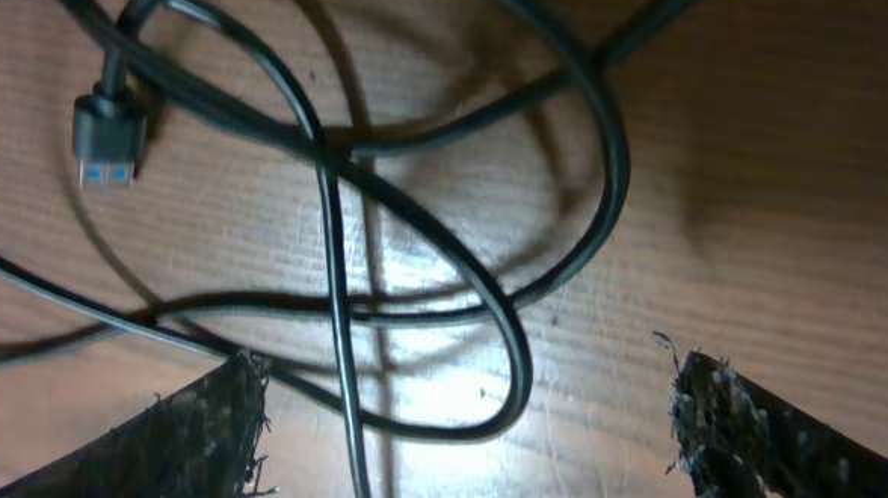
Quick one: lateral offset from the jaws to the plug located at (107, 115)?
Best guess: 8.7 centimeters left.
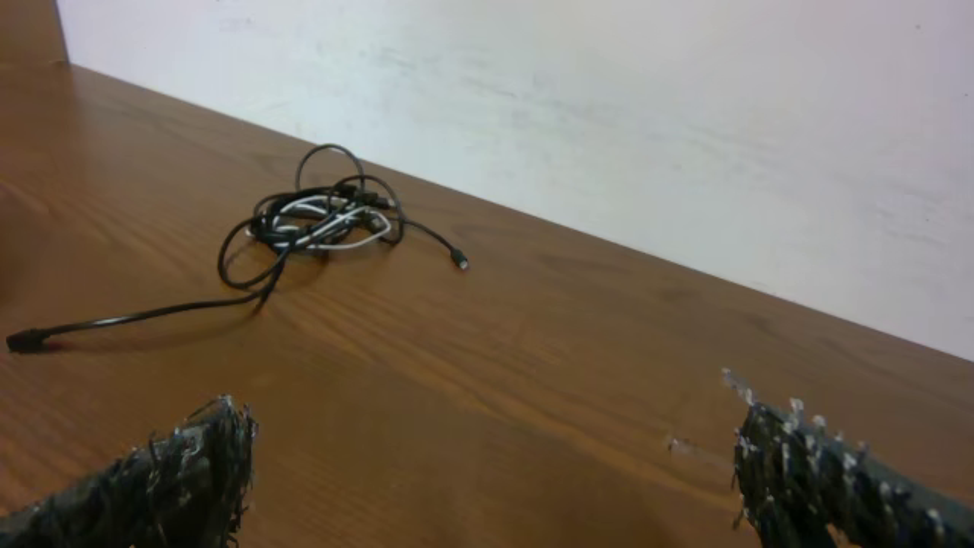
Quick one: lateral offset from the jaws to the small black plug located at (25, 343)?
Best guess: 29.1 centimeters left.
